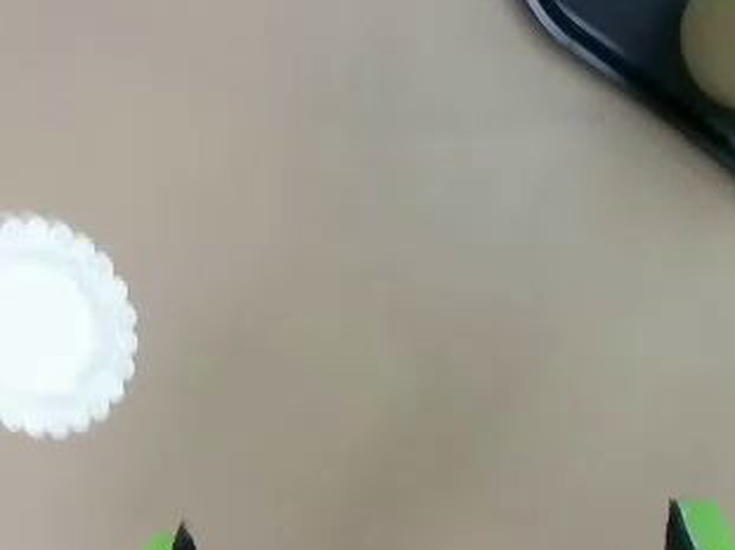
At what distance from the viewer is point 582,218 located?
1.165ft

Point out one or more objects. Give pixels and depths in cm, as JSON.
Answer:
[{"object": "bare coaster", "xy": [38, 324], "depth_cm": 34.9}]

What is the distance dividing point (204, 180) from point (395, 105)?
3.31 inches

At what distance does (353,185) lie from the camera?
0.349m

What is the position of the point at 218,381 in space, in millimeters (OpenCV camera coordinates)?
(-63, 45, 356)

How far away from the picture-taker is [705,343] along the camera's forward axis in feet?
1.196

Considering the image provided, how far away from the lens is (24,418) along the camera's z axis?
0.354 m

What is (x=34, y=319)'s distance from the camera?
0.349m

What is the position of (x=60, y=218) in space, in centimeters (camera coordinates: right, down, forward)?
(-12.9, -2.3, 34.4)

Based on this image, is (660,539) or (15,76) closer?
(15,76)

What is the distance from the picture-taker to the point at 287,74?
1.120 feet

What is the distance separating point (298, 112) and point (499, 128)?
83 millimetres

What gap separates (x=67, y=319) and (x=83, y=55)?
0.362 ft

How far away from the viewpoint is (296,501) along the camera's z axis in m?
0.365

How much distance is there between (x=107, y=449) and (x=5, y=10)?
19.3 centimetres

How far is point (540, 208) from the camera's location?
1.160 feet
